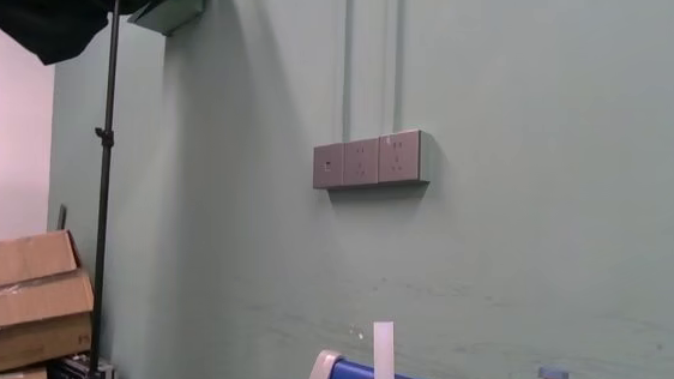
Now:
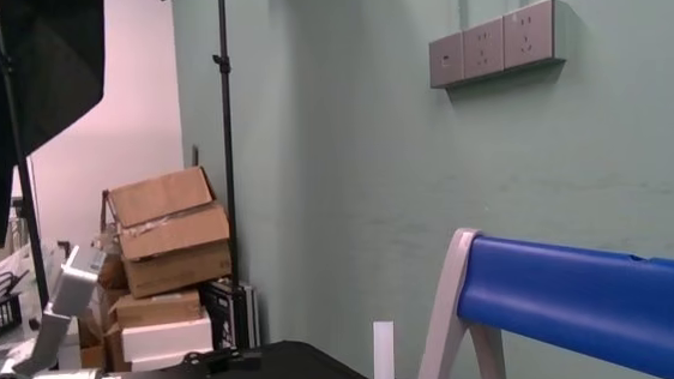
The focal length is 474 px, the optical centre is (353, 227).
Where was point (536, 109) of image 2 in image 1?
[404, 221]
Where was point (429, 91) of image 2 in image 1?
[312, 191]
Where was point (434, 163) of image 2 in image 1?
[313, 257]
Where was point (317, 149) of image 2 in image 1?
[199, 228]
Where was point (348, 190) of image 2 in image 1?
[227, 273]
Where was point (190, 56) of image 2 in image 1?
[70, 113]
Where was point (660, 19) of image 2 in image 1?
[500, 163]
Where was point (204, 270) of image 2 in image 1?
[57, 345]
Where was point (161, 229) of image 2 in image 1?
[8, 298]
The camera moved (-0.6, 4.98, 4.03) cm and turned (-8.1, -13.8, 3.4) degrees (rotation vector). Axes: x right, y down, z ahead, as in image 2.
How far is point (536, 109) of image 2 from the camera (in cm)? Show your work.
Match in image 1: (404, 221)
Lens distortion: small
Corrected for the turn = (404, 221) rotated by (8.1, 13.8, -3.4) degrees = (524, 144)
Disparity in y = 144 - 109 = 35 px
Pixels from centre = 144 - 227 = -83 px
Depth = (focal length * move down - pixels from centre * move ahead) / disparity = (474 * 4.98 - (-83) * 4.03) / 35 = (2360.52 - (-334.49)) / 35 = 2695.01 / 35 = 77.0 cm
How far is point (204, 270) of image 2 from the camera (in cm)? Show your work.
Match in image 1: (57, 345)
Lens distortion: small
Corrected for the turn = (57, 345) rotated by (8.1, 13.8, -3.4) degrees = (207, 279)
Disparity in y = 279 - 270 = 9 px, too small to triangulate
Estimated depth: about 187.1 cm
